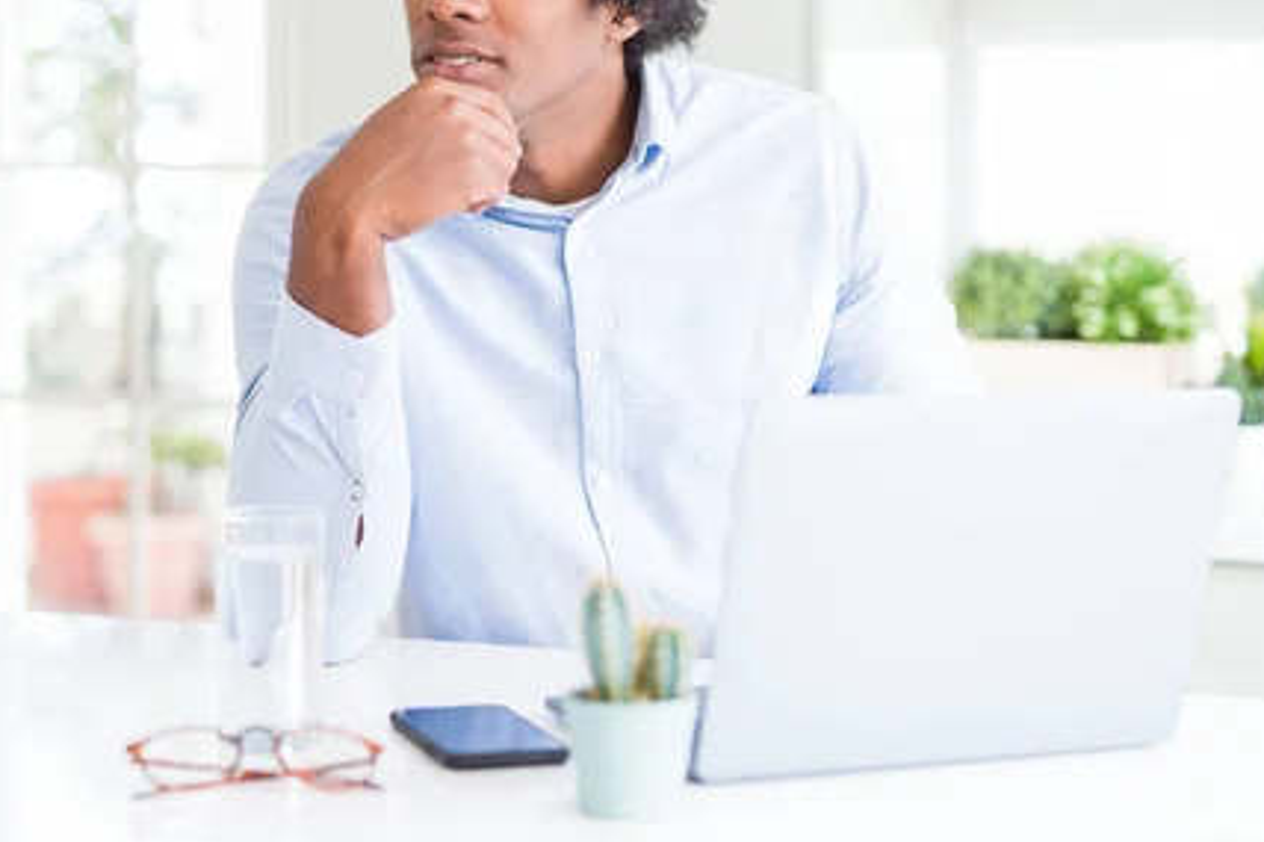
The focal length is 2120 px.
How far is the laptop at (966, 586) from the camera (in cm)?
131.1
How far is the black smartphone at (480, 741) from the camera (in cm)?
135.5
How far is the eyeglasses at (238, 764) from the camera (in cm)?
133.0
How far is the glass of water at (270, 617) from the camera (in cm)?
131.7
